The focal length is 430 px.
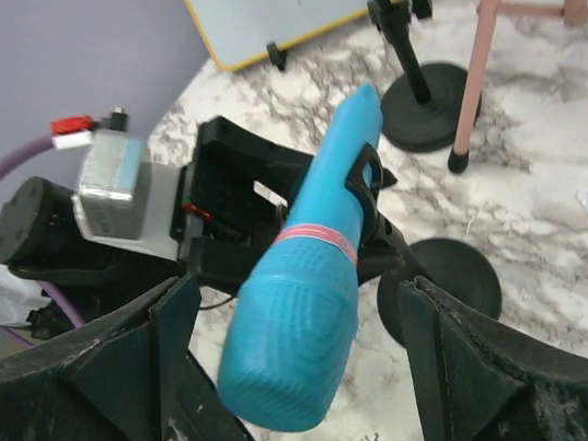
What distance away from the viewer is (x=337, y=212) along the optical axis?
0.597ft

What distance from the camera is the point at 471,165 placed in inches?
16.78

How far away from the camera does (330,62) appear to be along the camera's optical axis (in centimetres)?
58.4

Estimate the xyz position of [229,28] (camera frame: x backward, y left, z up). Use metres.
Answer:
(-0.621, 0.092, 0.274)

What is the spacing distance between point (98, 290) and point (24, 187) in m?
0.088

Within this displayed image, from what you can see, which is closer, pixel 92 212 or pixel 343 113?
pixel 92 212

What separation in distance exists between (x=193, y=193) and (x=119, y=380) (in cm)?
15.8

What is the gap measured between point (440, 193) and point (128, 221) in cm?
31.9

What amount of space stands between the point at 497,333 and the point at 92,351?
8.2 centimetres

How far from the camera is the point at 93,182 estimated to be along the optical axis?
0.195m

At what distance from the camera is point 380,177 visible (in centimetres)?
22.9

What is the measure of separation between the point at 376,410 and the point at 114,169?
312 mm

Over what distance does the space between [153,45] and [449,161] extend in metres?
0.541

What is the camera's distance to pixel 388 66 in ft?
1.740

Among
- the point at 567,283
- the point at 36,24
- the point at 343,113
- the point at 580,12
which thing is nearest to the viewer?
the point at 343,113

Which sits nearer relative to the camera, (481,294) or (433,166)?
(481,294)

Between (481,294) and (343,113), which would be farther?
(481,294)

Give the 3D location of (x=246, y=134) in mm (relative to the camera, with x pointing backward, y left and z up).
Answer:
(-268, 29, 53)

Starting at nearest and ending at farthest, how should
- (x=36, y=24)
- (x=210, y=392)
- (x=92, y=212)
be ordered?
(x=92, y=212)
(x=210, y=392)
(x=36, y=24)

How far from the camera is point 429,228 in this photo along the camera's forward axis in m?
0.424

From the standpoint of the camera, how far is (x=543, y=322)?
1.123 ft

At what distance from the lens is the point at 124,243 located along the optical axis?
0.232 metres

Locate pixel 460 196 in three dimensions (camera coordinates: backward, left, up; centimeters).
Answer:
(-42.0, -16.6, 2.4)
